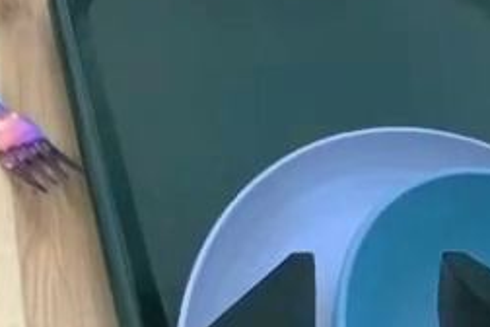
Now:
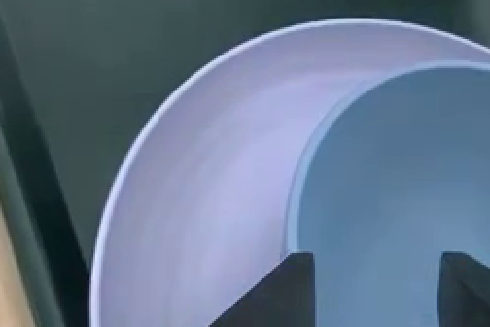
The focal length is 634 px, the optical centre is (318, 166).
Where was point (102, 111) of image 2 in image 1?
[186, 196]
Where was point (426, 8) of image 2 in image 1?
[466, 117]
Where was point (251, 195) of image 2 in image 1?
hidden
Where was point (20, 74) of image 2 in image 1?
[123, 163]
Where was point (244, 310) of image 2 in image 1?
on the gripper
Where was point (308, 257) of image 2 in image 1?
on the gripper
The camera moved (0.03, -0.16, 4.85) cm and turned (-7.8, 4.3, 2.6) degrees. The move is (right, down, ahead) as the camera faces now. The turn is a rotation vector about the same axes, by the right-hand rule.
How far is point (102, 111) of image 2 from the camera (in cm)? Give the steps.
In image 1: (186, 196)
Lens distortion: small
With the camera's turn undone = (186, 196) rotated by (7.8, -4.3, -2.6) degrees = (135, 116)
Disparity in x = 135 - 102 = 33 px
Pixels from centre = 135 - 318 = -183 px
Depth = (focal length · move right - pixels from centre · move ahead) / disparity = (634 · 0.03 - (-183) · 4.85) / 33 = (19.02 - (-887.55)) / 33 = 906.57 / 33 = 27.5 cm
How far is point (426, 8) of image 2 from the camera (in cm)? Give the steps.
In image 1: (466, 117)
Lens distortion: small
With the camera's turn undone = (466, 117) rotated by (7.8, -4.3, -2.6) degrees = (415, 24)
Disparity in y = 24 - 8 = 16 px
Pixels from centre = 24 - 166 = -142 px
Depth = (focal length · move down - pixels from centre · move ahead) / disparity = (634 · (-0.16) - (-142) · 4.85) / 16 = (-101.44 - (-688.7)) / 16 = 587.26 / 16 = 36.7 cm
